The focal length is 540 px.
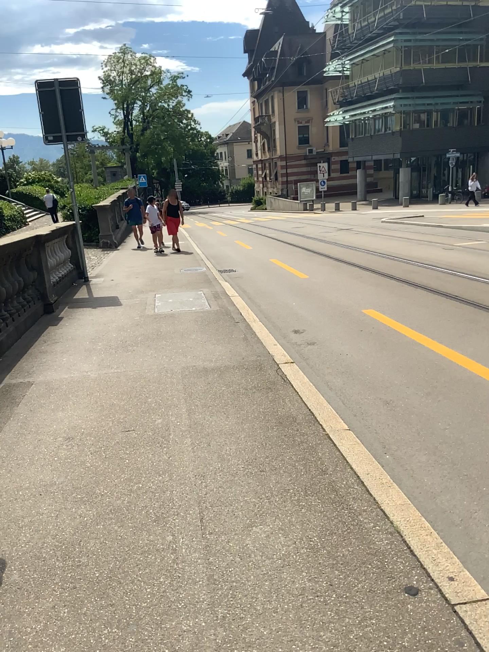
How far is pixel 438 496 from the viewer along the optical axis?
2729 millimetres

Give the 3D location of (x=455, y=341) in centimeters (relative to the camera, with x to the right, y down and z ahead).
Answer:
(191, 20, 487)

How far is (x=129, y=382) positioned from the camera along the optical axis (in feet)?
14.4

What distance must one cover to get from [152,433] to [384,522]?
5.17 feet

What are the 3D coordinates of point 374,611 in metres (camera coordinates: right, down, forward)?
(0.46, 1.02, 1.90)

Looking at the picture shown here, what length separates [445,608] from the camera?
74.4 inches

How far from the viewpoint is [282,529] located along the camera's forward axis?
2.38m

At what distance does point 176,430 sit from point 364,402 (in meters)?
1.37

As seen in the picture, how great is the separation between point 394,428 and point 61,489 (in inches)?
80.4

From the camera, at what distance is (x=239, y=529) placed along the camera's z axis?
2.40 m

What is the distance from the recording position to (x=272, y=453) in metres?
3.08

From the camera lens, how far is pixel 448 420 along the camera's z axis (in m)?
3.62

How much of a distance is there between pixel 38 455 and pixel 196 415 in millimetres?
1024

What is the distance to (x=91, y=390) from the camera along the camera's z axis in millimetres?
4234

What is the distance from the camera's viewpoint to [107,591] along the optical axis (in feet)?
6.75

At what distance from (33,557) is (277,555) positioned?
1.02m

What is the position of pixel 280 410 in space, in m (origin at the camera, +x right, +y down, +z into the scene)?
(0.25, 0.62, 3.70)

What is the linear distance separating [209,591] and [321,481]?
92cm
